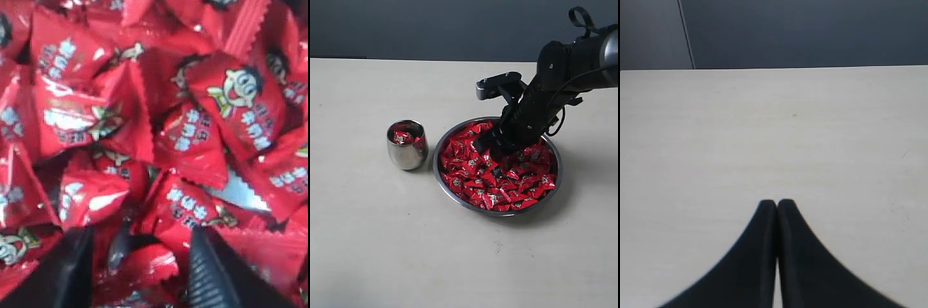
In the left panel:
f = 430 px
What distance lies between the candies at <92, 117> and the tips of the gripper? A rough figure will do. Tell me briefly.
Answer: Measured at the fingertips, my distance to the candies at <92, 117> is 4 cm.
